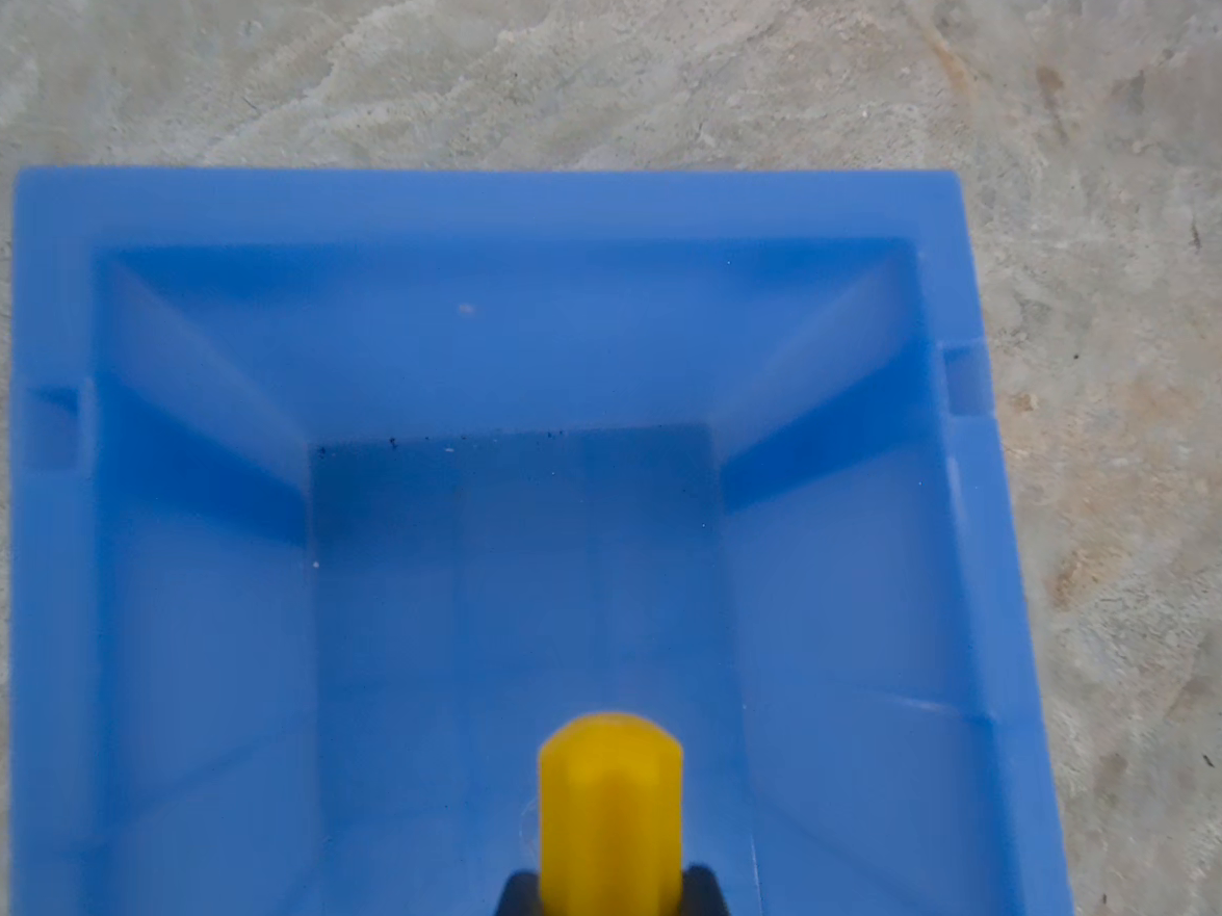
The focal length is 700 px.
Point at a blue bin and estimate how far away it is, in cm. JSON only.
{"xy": [469, 456], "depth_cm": 21.7}
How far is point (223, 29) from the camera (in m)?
0.23
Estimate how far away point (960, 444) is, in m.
0.12
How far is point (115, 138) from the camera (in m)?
0.22
